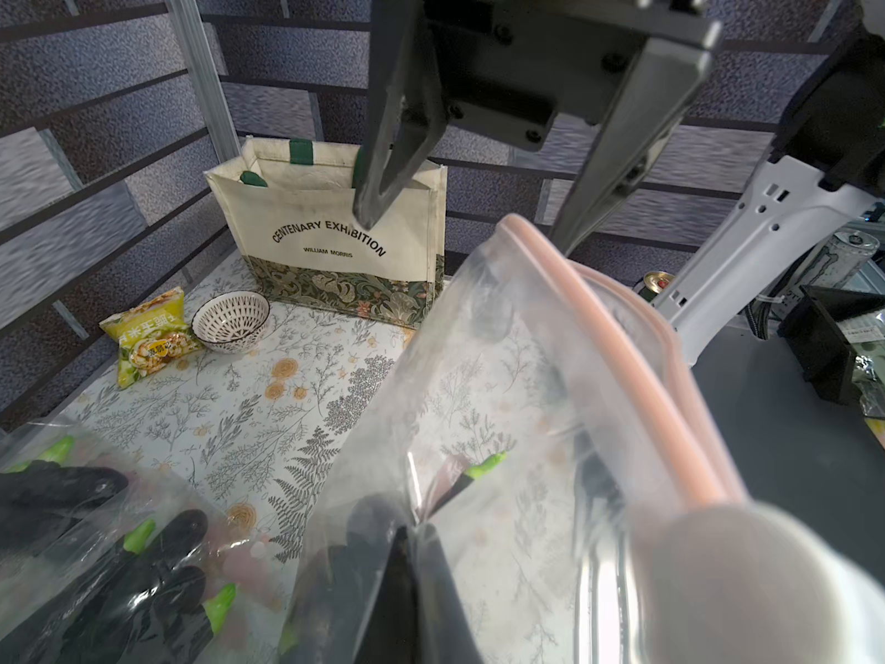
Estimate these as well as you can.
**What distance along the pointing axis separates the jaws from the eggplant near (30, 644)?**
That'd be 0.109 meters.

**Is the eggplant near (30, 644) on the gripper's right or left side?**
I'd say left.

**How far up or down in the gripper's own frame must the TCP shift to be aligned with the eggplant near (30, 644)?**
Move the gripper 0.282 meters down.

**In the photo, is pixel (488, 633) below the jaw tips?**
Yes.

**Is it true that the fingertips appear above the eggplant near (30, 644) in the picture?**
Yes.

